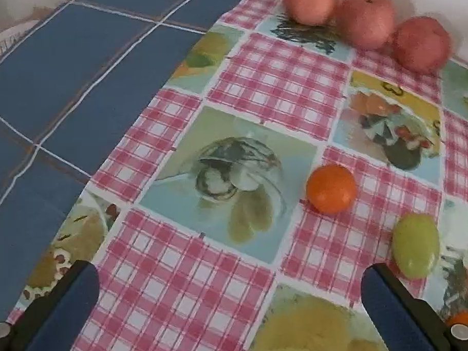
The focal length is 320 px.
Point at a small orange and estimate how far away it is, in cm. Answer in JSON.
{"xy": [331, 185], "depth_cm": 22.2}
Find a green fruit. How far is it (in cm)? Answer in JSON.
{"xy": [414, 243], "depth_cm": 19.2}
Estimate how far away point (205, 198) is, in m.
0.247
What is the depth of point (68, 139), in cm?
27.7
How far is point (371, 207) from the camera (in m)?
0.243
